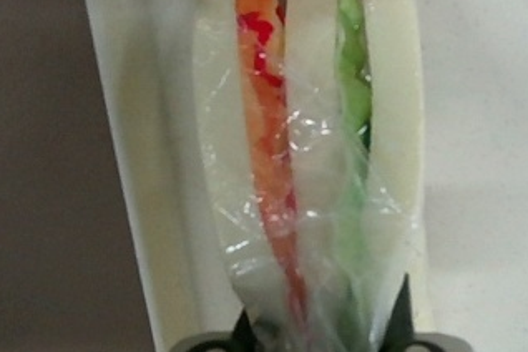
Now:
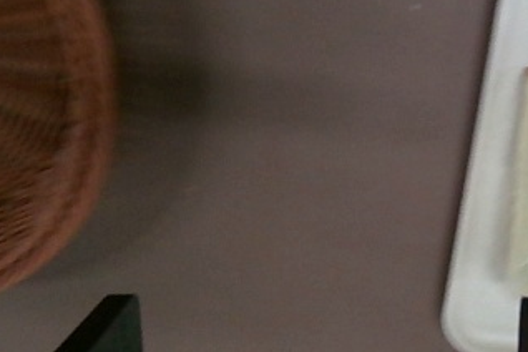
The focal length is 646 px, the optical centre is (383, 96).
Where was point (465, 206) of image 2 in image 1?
[160, 289]
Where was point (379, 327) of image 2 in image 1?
out of view
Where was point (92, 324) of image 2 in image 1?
on the gripper
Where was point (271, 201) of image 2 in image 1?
out of view
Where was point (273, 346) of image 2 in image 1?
out of view
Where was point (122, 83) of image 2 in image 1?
out of view
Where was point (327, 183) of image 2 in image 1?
out of view
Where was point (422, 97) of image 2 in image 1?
out of view
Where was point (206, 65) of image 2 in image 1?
out of view
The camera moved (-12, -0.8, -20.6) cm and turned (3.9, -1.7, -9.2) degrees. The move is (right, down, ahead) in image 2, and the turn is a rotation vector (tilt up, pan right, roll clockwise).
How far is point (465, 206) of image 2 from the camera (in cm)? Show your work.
In image 1: (160, 289)
Lens distortion: small
With the camera's turn undone = (160, 289) rotated by (-3.9, 1.7, 9.2) degrees = (145, 298)
Shift in x = 145 - 465 = -320 px
Pixels from centre = 145 - 383 = -238 px
Depth = (focal length × move right - pixels from centre × move ahead) / shift = (646 × (-12) - (-238) × (-20.6)) / (-320) = (-7752 - 4902.8) / (-320) = -12654.8 / (-320) = 39.5 cm
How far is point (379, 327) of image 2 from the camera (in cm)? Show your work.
In image 1: out of view, so can't triangulate
Depth by eye ≈ 43.0 cm
